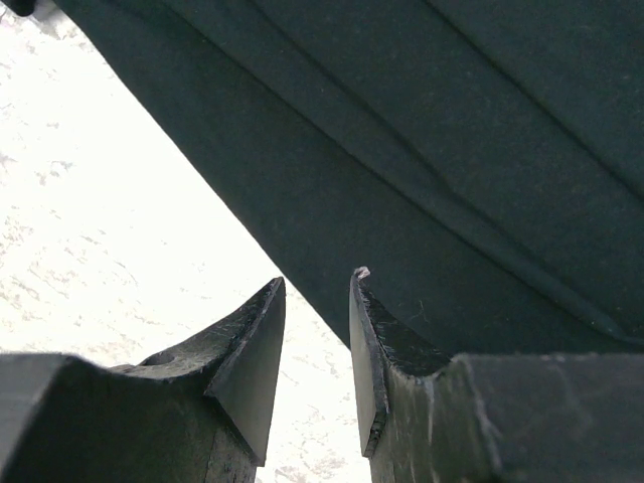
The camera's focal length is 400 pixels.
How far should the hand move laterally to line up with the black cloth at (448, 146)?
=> Right: 73 mm
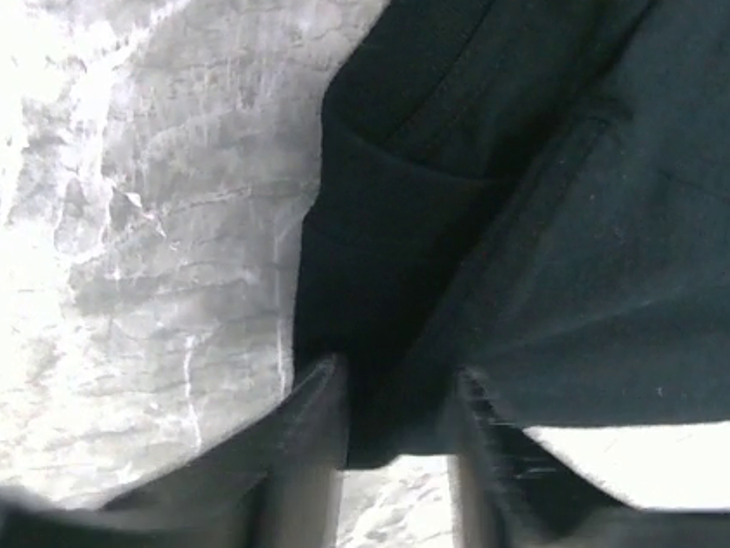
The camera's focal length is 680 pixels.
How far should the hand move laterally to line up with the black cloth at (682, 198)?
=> Right: 77 mm
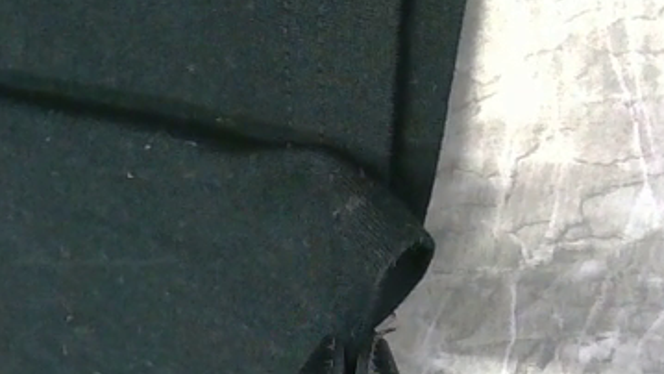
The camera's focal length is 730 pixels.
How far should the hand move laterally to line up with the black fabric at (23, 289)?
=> Left: 79 mm
